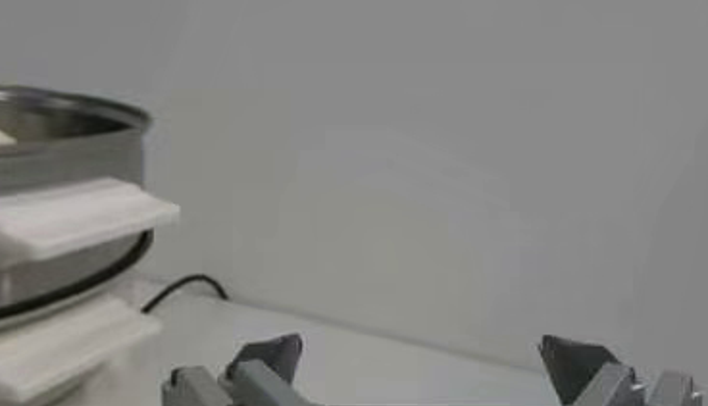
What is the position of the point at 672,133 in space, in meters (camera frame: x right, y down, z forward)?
(0.258, -0.056, 0.493)

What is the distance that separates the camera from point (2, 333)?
0.27 meters

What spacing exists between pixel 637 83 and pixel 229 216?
16.13 inches

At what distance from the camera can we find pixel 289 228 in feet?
2.09

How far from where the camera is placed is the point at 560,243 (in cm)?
54.3

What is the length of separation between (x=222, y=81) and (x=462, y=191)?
26.3cm

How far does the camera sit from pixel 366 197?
602mm

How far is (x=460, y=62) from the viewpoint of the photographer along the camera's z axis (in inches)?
21.47

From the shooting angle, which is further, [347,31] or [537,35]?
[347,31]

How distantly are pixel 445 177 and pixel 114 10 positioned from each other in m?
0.39

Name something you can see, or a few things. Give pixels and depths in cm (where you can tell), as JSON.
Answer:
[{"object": "white side handle", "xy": [56, 220], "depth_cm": 25.7}, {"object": "plain pale wall", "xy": [543, 54], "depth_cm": 51.8}, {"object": "thin dark cable", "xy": [197, 278]}]

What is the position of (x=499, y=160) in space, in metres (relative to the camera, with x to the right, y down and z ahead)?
(0.128, -0.037, 0.548)

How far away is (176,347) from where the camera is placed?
577 millimetres

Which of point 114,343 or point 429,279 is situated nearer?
point 114,343

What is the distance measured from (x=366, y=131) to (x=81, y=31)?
0.34m

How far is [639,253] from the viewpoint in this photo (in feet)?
1.71

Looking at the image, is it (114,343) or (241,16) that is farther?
(241,16)

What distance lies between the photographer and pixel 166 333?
0.60 metres
